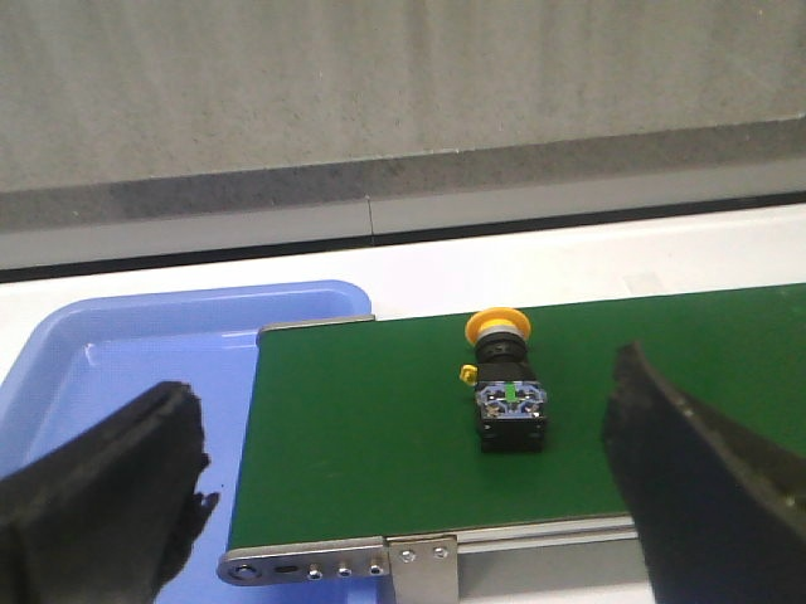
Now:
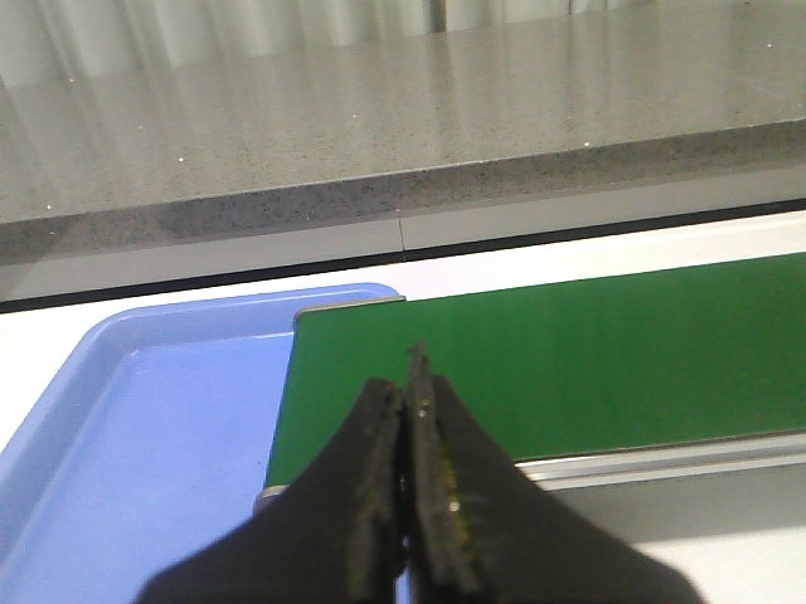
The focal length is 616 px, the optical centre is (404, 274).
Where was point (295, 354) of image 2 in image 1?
[258, 381]
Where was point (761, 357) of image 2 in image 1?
[728, 412]
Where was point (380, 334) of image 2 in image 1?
[348, 361]
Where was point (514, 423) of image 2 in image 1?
[482, 480]
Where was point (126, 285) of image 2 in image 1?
[76, 262]
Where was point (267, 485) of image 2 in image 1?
[230, 546]
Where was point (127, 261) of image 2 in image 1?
[76, 239]
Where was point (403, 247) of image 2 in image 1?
[372, 231]
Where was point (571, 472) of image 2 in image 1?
[536, 536]
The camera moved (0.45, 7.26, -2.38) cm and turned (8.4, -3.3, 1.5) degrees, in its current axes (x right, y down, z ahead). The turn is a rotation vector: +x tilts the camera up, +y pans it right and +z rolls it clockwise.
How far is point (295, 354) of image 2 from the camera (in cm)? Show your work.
In image 1: (258, 381)
Lens distortion: small
Corrected for the turn = (258, 381) rotated by (-8.4, 3.3, -1.5) degrees = (294, 479)
Disparity in y = 479 − 354 = 125 px
Pixels from centre = 479 − 274 = 205 px
Depth = (focal length × move down − pixels from centre × move ahead) / disparity = (616 × 7.26 − 205 × (-2.38)) / 125 = (4472.16 − (-487.9)) / 125 = 4960.06 / 125 = 39.7 cm
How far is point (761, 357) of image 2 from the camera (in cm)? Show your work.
In image 1: (728, 412)
Lens distortion: small
Corrected for the turn = (728, 412) rotated by (-8.4, 3.3, -1.5) degrees = (796, 507)
Disparity in y = 507 − 357 = 150 px
Pixels from centre = 507 − 274 = 233 px
Depth = (focal length × move down − pixels from centre × move ahead) / disparity = (616 × 7.26 − 233 × (-2.38)) / 150 = (4472.16 − (-554.54)) / 150 = 5026.7 / 150 = 33.5 cm
